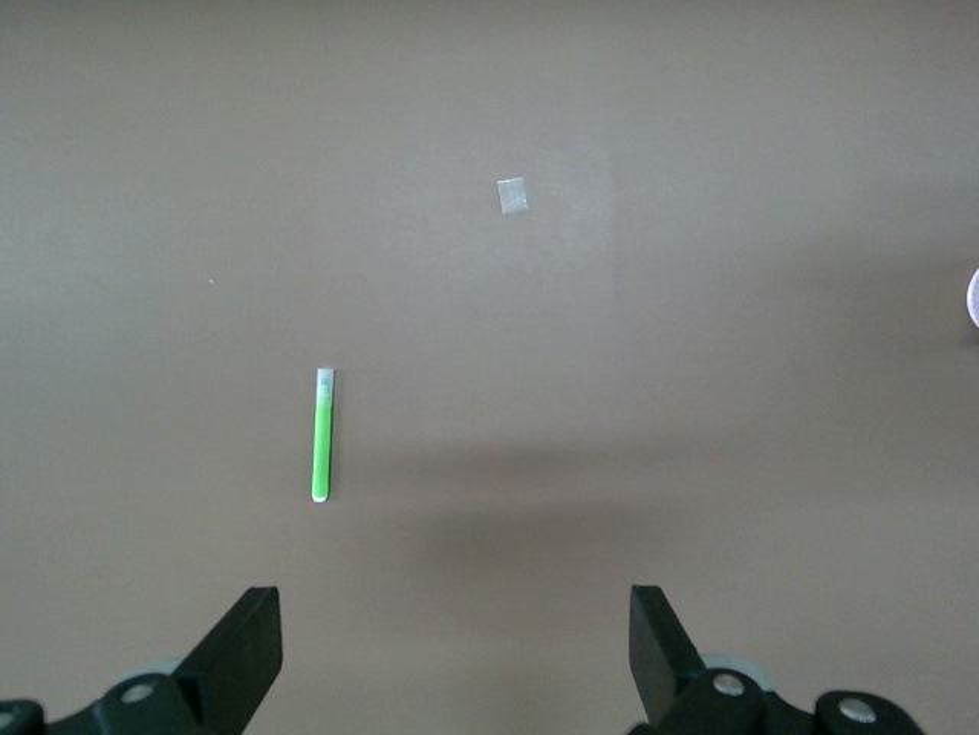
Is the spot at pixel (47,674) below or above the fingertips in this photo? below
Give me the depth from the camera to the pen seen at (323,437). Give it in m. 0.580 metres
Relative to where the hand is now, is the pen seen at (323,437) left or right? left
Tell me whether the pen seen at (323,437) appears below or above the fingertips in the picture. above
